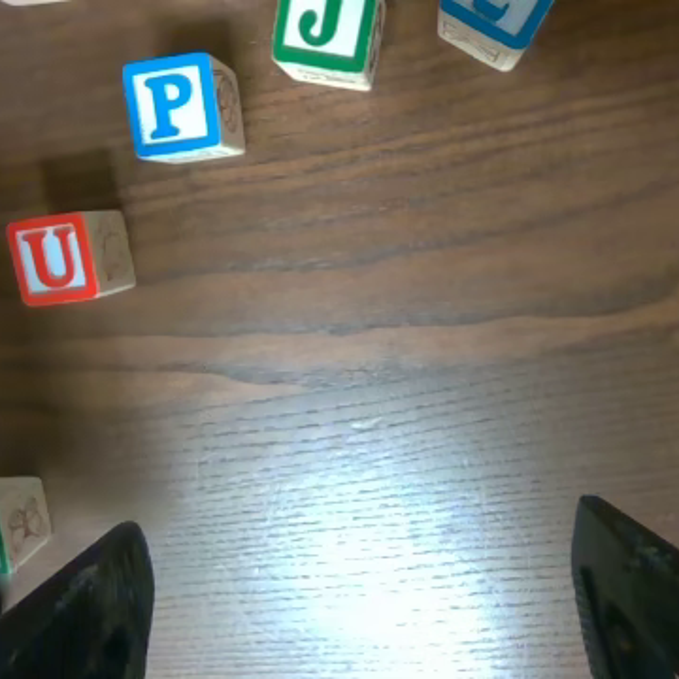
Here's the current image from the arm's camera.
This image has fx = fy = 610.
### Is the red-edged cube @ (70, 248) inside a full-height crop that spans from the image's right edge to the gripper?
No

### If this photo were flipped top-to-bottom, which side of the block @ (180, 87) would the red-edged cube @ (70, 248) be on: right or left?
Left

